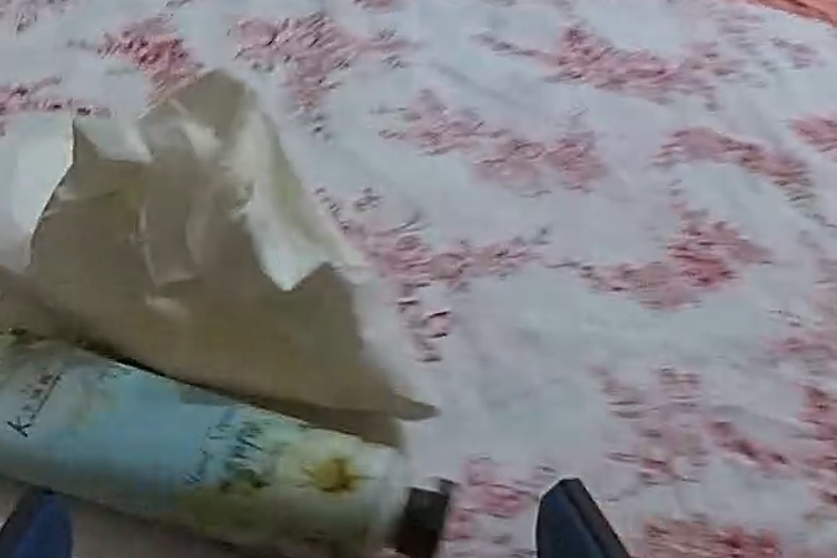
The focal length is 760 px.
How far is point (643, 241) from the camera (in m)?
0.20
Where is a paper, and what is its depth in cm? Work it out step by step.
Location: (171, 235)
Edge pixels: (99, 347), (316, 202)
Span in the image = √((316 − 99)² + (347 − 202)²) = 261 px
Real span ≈ 5.4 cm
Depth = focal length × real span ÷ span in the image = 760 × 5.4 ÷ 261 = 15.7 cm
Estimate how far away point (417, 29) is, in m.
0.27
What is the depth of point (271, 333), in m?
0.14
